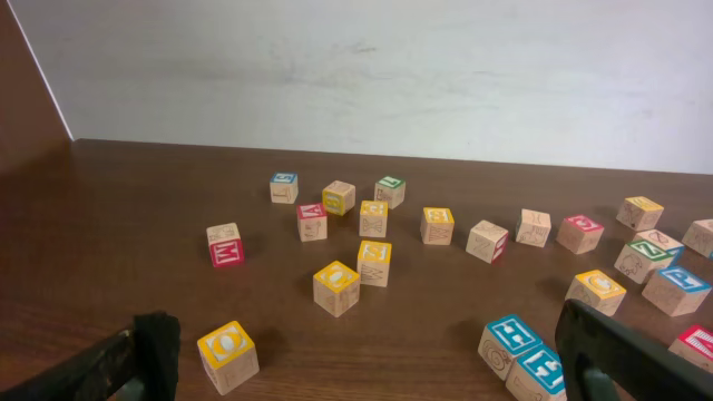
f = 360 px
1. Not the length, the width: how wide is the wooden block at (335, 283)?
4.3 centimetres.
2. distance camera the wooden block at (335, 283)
30.9 centimetres.
